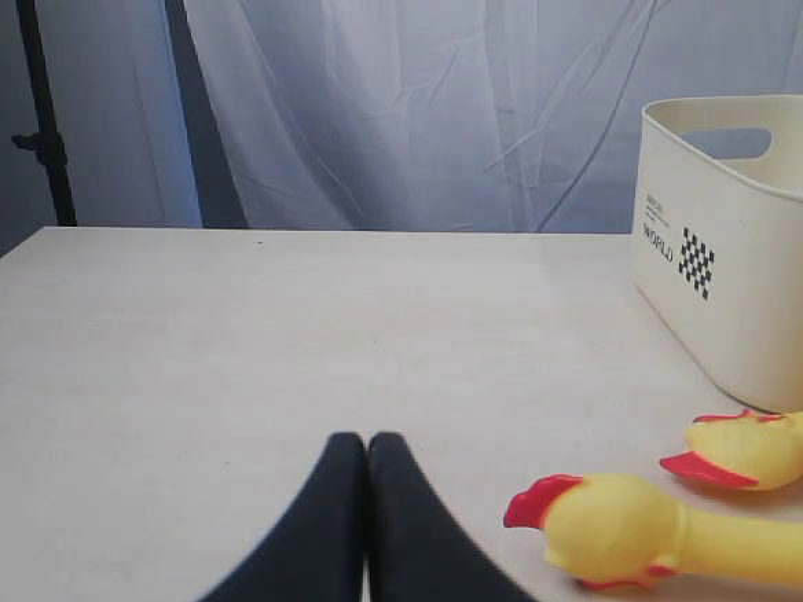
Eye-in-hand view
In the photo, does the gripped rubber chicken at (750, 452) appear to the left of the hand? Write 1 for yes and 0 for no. 0
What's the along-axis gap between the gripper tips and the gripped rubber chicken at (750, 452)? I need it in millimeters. 197
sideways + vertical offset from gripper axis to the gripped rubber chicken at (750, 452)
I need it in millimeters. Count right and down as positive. 195, 123
